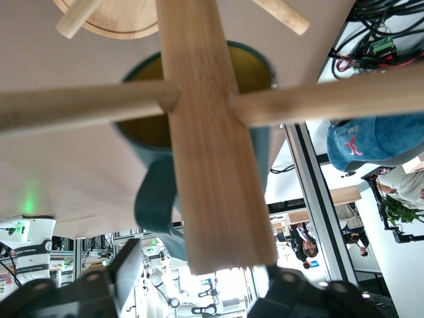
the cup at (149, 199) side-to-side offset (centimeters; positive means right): -1.9
